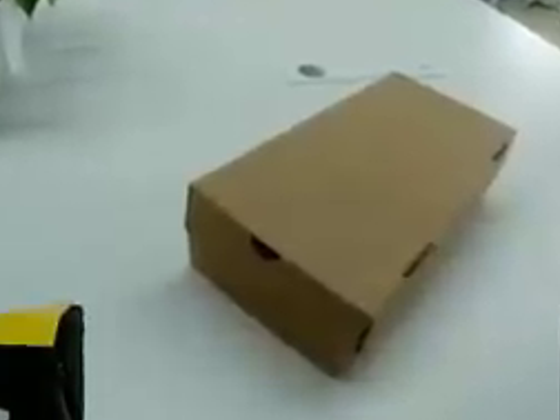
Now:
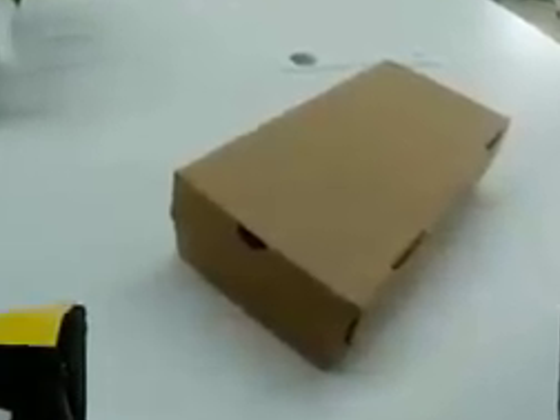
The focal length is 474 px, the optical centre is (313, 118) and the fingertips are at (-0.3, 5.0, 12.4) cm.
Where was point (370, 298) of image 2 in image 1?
[379, 308]
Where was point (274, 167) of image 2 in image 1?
[285, 180]
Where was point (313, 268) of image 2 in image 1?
[326, 278]
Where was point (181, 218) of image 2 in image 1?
[194, 230]
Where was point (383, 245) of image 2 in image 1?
[394, 255]
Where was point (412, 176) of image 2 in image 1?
[420, 187]
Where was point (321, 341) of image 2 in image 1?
[332, 349]
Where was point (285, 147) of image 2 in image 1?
[295, 160]
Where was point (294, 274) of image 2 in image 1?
[307, 284]
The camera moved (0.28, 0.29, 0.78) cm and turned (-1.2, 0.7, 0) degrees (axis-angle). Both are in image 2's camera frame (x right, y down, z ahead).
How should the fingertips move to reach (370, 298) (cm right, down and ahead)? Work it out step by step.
Match in image 1: (379, 308)
Lens distortion: too large to triangulate
Estimated depth ≈ 25.5 cm
Right of the camera ≈ 3.2 cm
Down from the camera ≈ 10.3 cm
Offset = (right, down, depth) - fingertips = (3.2, 10.3, 25.5) - (-0.3, 5.0, 12.4) = (3.5, 5.3, 13.1) cm
Between the fingers? no
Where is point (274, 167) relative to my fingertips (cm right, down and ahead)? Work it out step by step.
Match in image 1: (285, 180)
Lens distortion: small
Without the rotation = (285, 180) rotated by (1.2, -0.7, 0) degrees = (279, 170)
Shift in x = 279 - 274 = 5 px, too small to triangulate
Estimated depth ≈ 33.7 cm
Right of the camera = (x - centre x) × depth / focal length = (274 - 313) × 33.7 / 474 = -2.8 cm
Down from the camera = (y - centre y) × depth / focal length = (167 - 118) × 33.7 / 474 = 3.5 cm
Offset = (right, down, depth) - fingertips = (-2.8, 3.5, 33.7) - (-0.3, 5.0, 12.4) = (-2.5, -1.5, 21.3) cm
Between the fingers? no
